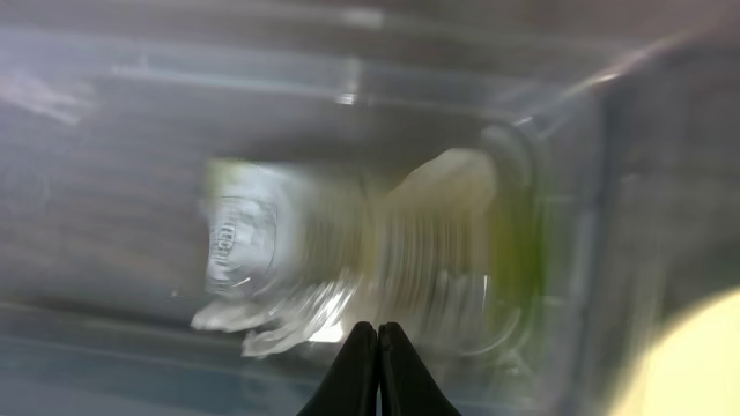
Seen from the camera, the spot at pixel (405, 172) lies at a depth of 6.4 in.
The z-distance from the camera to the spot at pixel (205, 184) is 6.6 in.
Looking through the camera, the spot at pixel (182, 384) is about 6.7 in away.
The distance between the lens and the spot at pixel (448, 101) is 6.4 in.
The distance separating the spot at pixel (405, 172) and the spot at pixel (75, 150) is roughly 5.9 in.
Straight-line distance, the spot at pixel (448, 101) to the spot at pixel (205, 184): 4.5 in.
The camera is separated from the spot at pixel (281, 228) by 6.4 in.
